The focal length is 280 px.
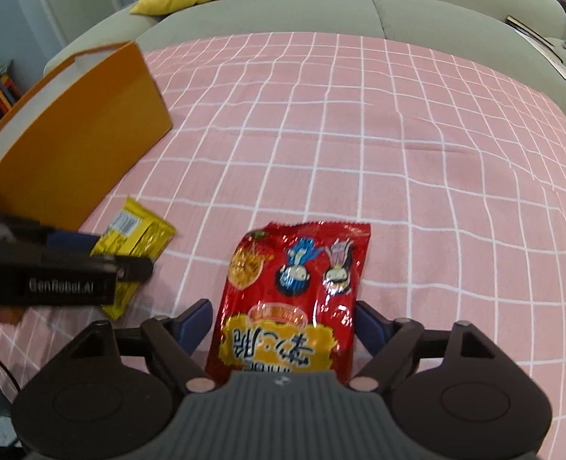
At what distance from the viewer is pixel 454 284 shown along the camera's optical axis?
15.4cm

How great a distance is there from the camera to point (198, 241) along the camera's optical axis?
0.20 meters

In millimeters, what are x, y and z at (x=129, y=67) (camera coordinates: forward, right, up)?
(190, -139, 148)

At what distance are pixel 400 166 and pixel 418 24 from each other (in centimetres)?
46.8

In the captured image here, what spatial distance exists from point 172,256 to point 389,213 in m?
0.16

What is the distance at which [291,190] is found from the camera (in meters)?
0.21

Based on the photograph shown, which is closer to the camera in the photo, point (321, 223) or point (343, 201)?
point (321, 223)

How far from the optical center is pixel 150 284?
0.599ft

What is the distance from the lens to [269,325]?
0.388 ft

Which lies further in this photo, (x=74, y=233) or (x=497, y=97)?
(x=497, y=97)

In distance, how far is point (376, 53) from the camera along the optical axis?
1.049ft

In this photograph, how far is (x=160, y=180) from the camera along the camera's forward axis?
0.23 meters

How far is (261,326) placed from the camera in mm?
119

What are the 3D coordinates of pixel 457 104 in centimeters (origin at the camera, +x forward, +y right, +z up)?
(25.2, 20.3, 14.9)

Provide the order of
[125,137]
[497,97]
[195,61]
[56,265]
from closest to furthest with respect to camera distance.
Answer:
[56,265] < [125,137] < [497,97] < [195,61]

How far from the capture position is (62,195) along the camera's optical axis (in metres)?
0.19

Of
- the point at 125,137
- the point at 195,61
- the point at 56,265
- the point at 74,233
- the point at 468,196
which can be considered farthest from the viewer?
the point at 195,61

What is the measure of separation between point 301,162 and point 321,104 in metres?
0.09

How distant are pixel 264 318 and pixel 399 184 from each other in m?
0.15

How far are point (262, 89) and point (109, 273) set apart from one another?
0.850 feet

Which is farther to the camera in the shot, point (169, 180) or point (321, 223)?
point (169, 180)

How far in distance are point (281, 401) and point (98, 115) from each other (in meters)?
0.26

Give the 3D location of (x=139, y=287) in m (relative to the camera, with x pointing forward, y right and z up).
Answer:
(0.182, -0.106, -0.042)
